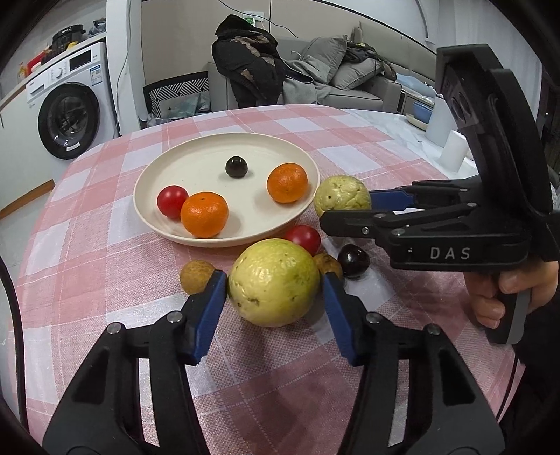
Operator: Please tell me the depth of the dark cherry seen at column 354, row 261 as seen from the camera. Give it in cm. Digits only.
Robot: 14.8
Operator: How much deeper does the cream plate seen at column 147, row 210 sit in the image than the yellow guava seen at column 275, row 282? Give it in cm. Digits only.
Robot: 8.3
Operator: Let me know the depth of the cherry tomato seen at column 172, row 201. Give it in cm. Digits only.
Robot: 17.5
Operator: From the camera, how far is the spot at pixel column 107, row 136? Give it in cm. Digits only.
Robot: 91.3
